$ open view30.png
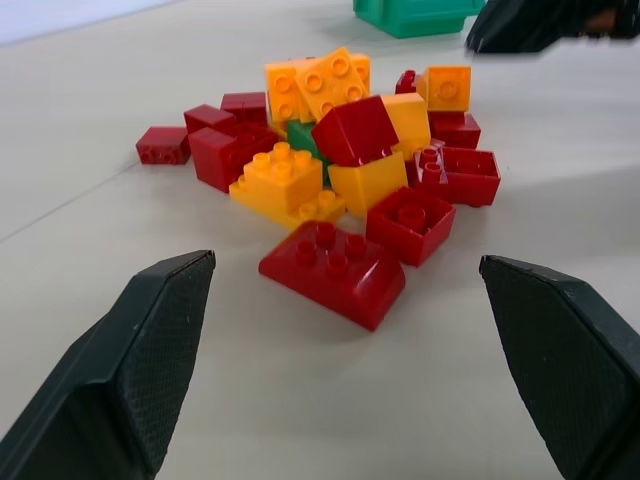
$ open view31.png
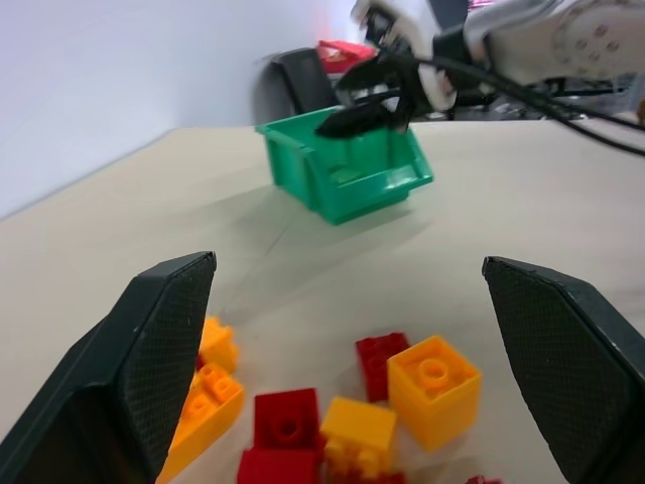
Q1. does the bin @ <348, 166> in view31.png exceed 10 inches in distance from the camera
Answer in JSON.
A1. {"result": true}

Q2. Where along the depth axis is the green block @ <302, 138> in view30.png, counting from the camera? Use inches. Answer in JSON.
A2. {"result_in": 8.3}

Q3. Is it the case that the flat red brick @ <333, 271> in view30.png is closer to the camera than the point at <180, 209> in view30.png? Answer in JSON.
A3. {"result": true}

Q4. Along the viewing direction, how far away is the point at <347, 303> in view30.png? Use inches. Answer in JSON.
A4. {"result_in": 5.9}

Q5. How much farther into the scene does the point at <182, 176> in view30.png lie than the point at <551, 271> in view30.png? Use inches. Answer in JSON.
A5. {"result_in": 6.2}

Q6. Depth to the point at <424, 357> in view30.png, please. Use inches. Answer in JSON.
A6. {"result_in": 5.6}

